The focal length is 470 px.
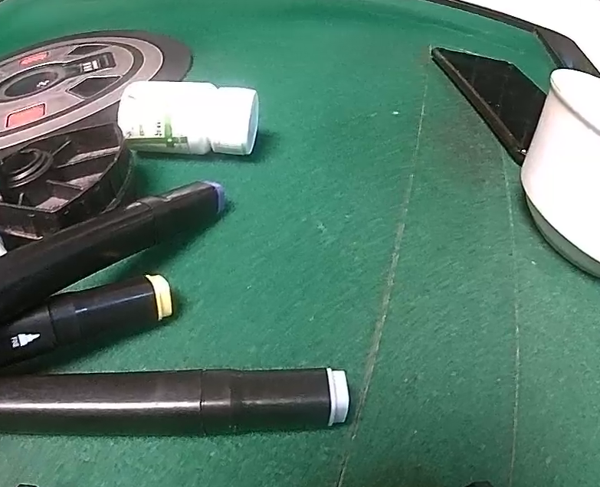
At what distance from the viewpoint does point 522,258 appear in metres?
0.194

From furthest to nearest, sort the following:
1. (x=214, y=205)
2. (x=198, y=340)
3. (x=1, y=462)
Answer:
1. (x=214, y=205)
2. (x=198, y=340)
3. (x=1, y=462)

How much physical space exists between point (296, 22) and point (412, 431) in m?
0.387

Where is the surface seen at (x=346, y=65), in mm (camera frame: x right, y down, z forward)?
(36, -133, 336)

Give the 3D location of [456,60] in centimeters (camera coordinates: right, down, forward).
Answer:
(12.3, -14.9, 34.4)

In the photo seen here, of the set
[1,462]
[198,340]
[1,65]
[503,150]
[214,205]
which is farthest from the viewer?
[1,65]

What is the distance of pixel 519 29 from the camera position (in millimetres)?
540

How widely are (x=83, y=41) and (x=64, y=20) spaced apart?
12.9 cm

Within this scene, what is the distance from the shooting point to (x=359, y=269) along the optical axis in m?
0.178

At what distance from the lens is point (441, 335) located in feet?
0.520

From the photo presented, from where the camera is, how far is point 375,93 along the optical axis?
302 mm

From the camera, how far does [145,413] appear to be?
4.46 inches

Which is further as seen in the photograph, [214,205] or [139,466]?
[214,205]

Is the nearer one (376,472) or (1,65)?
(376,472)

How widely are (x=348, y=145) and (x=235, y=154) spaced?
0.191 feet

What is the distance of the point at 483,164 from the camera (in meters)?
0.248

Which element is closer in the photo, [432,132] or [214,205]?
[214,205]

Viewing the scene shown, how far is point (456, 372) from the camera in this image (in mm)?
147

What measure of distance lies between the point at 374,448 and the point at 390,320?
0.049m

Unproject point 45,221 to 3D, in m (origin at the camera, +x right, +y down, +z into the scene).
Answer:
(-0.086, -0.011, 0.148)

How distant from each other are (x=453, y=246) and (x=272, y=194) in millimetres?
80

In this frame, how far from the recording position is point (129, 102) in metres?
0.205

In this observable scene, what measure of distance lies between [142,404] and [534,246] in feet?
0.582
